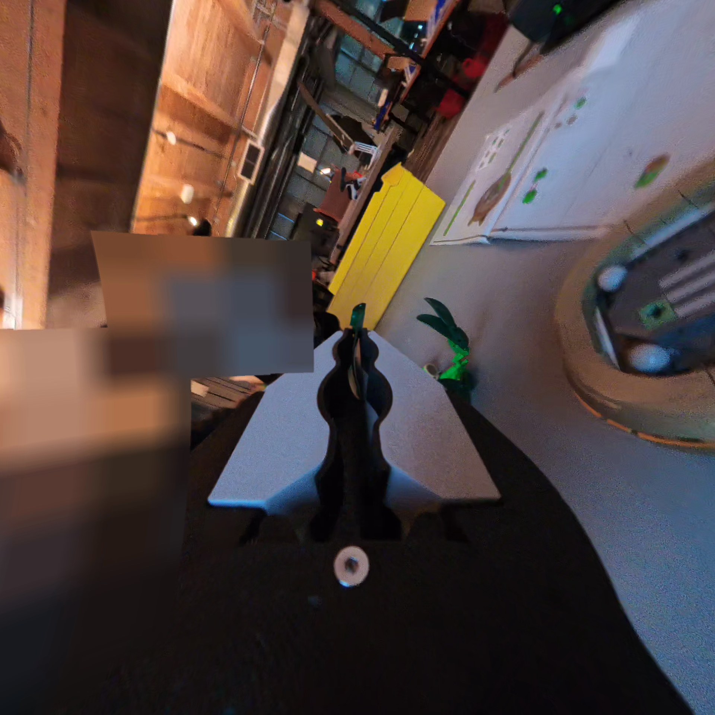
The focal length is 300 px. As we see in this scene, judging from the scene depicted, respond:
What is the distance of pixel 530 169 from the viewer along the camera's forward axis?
0.28m

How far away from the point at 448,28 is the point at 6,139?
11.488 ft

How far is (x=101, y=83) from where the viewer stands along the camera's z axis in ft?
8.12

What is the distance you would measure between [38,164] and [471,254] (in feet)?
11.74

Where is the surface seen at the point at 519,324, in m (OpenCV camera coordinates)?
(0.125, -0.025, 0.230)

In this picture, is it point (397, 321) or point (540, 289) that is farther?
point (397, 321)

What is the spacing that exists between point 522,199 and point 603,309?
0.667 feet

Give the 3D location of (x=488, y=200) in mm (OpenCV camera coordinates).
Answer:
(157, -189, 361)

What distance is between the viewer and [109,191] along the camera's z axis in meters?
3.01

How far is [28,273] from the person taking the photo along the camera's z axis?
106.80 inches

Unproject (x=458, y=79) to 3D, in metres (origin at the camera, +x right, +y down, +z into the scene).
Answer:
(1.136, -3.115, 3.357)

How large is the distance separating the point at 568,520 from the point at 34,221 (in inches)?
152.78

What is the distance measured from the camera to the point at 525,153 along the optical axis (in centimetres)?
31.8

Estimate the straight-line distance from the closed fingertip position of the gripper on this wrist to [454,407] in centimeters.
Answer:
7.7

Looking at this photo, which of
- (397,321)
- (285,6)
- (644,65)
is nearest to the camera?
(644,65)

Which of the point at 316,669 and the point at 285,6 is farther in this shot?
the point at 285,6

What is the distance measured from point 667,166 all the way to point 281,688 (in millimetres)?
276

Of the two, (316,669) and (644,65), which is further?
(644,65)

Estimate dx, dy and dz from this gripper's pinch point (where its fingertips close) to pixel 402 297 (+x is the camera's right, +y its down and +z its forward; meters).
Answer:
(0.079, -0.090, 0.362)

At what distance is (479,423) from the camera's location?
83 mm

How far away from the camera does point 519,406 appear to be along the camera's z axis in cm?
20.0

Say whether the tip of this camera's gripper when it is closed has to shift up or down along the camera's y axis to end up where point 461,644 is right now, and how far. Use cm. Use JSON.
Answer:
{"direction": "down", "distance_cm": 5.3}

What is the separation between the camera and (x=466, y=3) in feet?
7.47

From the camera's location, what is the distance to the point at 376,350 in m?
0.12

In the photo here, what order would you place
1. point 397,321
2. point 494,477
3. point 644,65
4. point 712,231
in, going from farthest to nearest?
point 397,321, point 644,65, point 712,231, point 494,477

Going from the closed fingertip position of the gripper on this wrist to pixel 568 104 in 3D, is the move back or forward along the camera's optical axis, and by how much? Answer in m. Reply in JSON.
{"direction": "forward", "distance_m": 0.107}

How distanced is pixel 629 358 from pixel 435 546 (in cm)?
9.8
